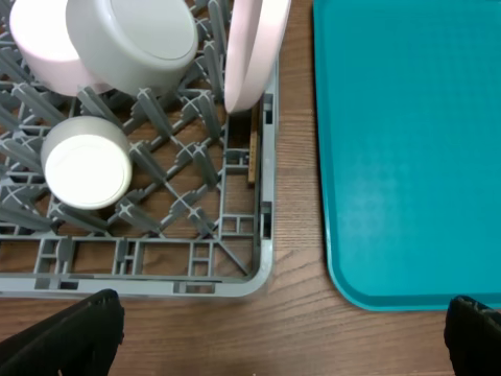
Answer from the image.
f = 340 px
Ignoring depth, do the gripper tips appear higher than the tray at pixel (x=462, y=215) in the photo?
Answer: no
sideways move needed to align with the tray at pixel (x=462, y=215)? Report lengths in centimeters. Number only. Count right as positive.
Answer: 19.6
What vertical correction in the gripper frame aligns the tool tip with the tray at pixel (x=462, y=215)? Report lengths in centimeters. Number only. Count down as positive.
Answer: 11.8
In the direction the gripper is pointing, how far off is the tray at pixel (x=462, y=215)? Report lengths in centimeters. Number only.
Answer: 25.3
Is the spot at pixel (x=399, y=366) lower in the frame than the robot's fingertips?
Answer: yes
